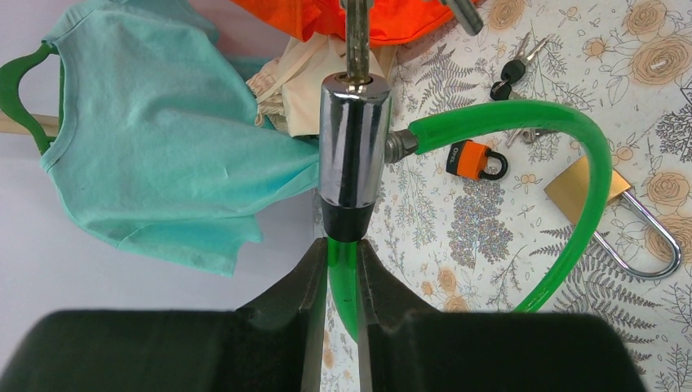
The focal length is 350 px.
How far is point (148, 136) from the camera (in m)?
0.490
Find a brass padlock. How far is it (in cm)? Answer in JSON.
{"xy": [565, 191], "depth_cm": 32.9}
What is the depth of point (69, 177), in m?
0.413
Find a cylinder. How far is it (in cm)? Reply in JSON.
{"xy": [357, 105], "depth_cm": 10.0}
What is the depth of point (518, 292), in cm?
38.1
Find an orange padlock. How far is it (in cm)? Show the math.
Pixel: (469, 154)
Endpoints: (473, 179), (482, 144)
Size in pixels = sqrt((482 - 473)^2 + (179 - 144)^2) = 36 px
Physical size: about 4.1 cm
Distance from the camera = focal length * physical size / size in pixels = 350 * 4.1 / 36 = 39.9 cm
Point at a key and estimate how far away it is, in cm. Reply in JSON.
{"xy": [515, 67], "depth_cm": 37.8}
